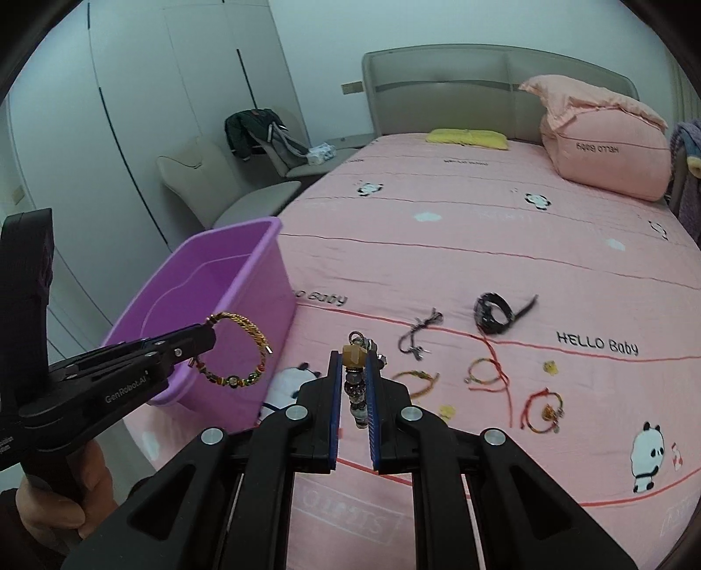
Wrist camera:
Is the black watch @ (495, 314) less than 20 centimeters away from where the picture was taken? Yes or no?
No.

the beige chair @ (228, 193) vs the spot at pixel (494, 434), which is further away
The beige chair @ (228, 193).

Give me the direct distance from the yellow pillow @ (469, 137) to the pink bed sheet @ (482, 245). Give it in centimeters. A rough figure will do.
106 centimeters.

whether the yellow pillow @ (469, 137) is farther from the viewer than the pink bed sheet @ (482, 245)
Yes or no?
Yes.

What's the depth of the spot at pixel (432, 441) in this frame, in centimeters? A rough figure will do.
6 centimeters.

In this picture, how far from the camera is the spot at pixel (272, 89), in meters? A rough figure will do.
1.50 meters.

